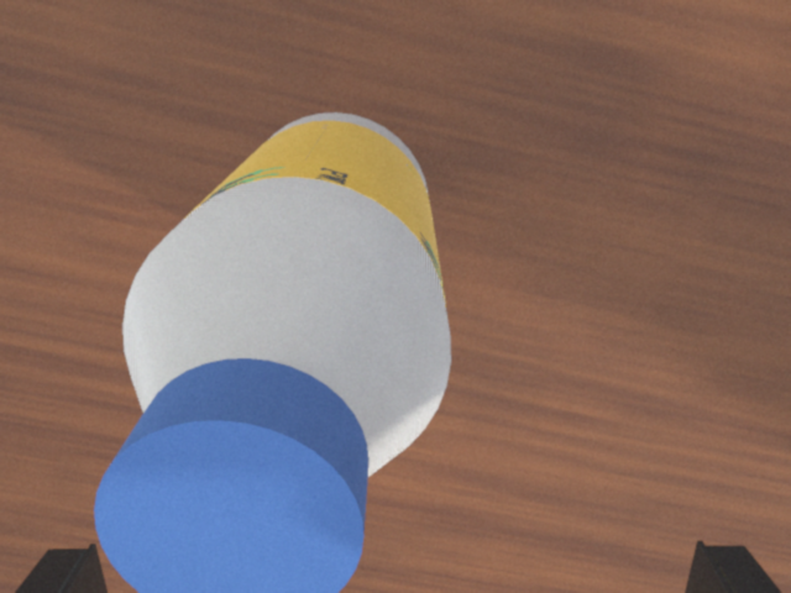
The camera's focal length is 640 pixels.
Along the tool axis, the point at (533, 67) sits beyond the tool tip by 0.110 metres.
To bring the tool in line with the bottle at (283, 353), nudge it left.
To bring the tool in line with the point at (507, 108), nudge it right.
